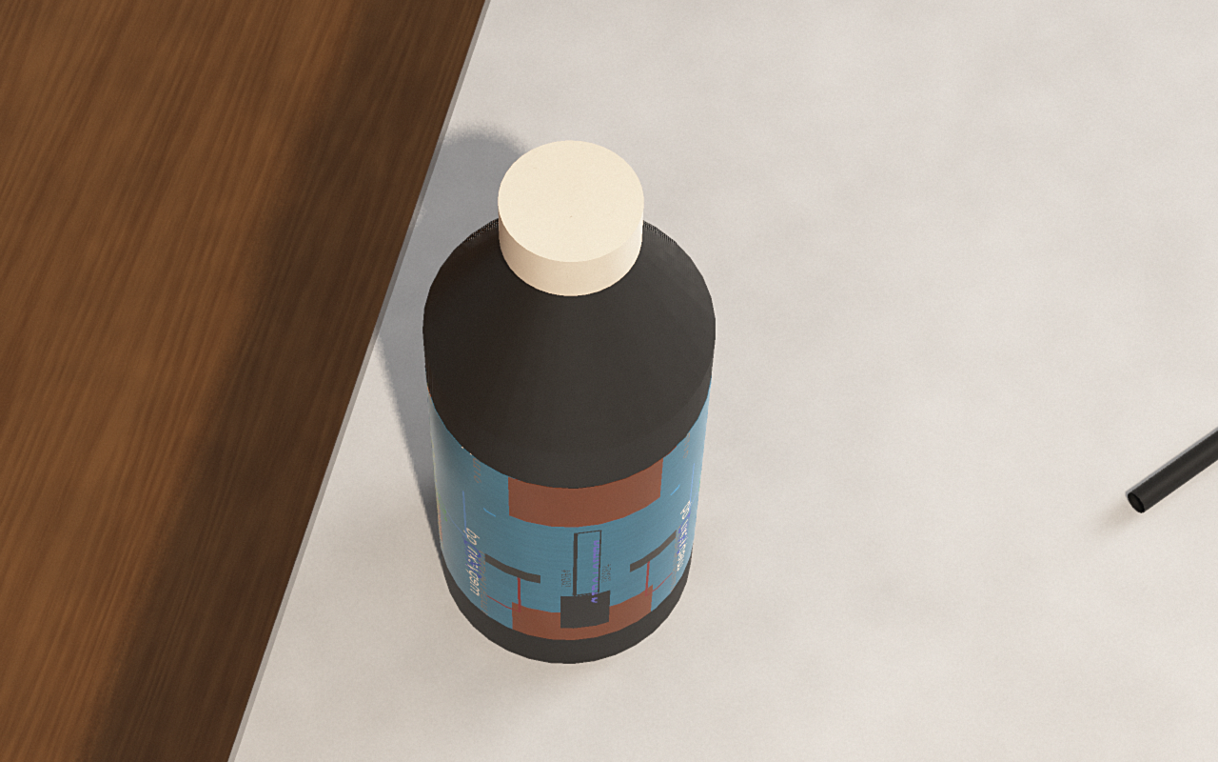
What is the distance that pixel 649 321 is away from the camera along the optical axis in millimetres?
549

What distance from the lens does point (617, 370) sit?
0.55 meters

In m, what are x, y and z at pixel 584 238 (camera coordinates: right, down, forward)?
(-0.005, -0.029, 0.524)

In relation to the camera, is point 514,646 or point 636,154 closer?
point 514,646

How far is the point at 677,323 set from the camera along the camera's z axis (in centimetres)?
55.7

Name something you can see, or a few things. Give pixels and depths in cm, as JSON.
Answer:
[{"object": "bottle", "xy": [568, 411], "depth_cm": 55.0}]

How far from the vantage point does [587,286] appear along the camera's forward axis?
53.0 cm

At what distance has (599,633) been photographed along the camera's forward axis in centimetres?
63.9

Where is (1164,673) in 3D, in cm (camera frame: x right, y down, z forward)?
(14.1, 7.5, 65.5)

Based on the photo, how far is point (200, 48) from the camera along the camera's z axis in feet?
4.92

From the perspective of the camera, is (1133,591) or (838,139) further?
(838,139)

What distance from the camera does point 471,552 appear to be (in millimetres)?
618

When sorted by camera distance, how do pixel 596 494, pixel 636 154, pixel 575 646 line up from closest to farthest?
pixel 596 494, pixel 575 646, pixel 636 154

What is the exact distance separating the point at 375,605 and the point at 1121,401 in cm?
20.8

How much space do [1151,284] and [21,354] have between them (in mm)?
829

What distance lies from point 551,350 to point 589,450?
26 millimetres

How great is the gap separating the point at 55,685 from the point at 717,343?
69.4 cm

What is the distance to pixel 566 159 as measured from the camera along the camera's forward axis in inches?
21.00
